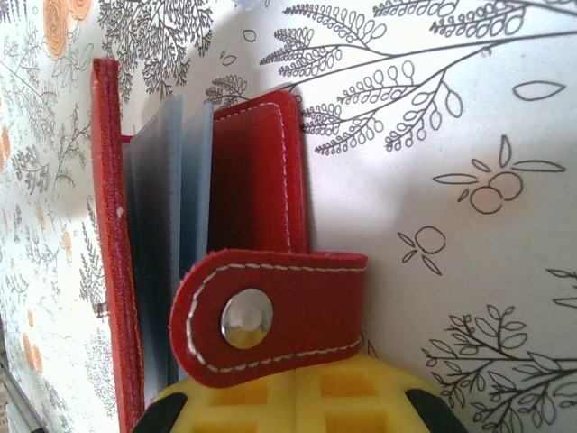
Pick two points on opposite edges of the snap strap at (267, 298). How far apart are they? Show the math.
True size: about 2.2 cm
Endpoints: (266, 374), (269, 251)
Apparent size = sqrt((269 - 266)^2 + (374 - 251)^2) = 123 px
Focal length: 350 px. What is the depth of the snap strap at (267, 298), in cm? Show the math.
Distance = focal length * true size / apparent size = 350 * 2.2 / 123 = 6.3 cm
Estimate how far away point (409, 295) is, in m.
0.07
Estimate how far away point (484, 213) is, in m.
0.06
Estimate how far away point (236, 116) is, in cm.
9.6
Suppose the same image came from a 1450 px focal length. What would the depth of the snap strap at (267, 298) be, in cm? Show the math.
Distance = focal length * true size / apparent size = 1450 * 2.2 / 123 = 25.9 cm
